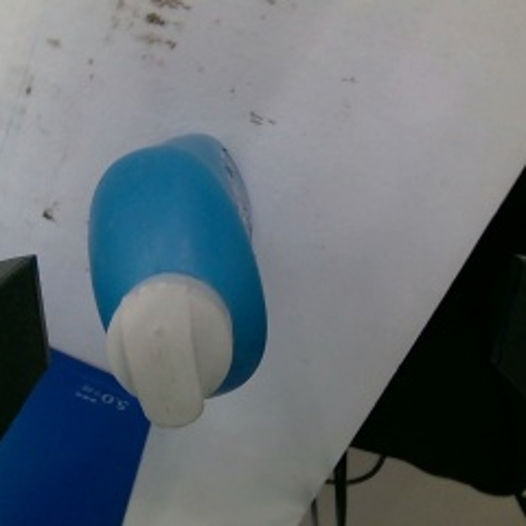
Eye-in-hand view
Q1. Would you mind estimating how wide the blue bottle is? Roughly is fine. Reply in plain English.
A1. Somewhere near 0.05 m.

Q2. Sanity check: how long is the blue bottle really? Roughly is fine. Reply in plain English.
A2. I'd put the blue bottle at 0.08 m.

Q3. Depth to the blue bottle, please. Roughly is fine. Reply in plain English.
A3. That's 0.13 m.

